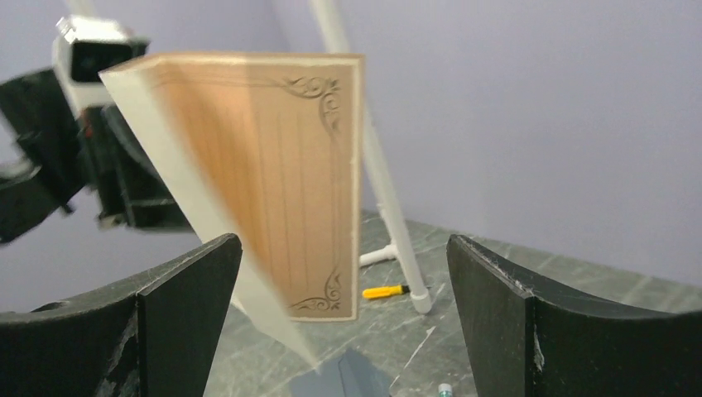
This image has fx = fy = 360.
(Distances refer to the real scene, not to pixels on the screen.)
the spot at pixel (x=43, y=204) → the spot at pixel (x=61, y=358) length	35.8 cm
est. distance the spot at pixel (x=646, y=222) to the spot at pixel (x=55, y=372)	75.6 cm
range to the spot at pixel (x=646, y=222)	59.4 cm
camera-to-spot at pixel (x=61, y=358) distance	6.0 cm
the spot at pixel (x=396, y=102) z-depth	83.8 cm
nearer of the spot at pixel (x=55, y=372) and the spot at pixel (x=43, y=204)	the spot at pixel (x=55, y=372)
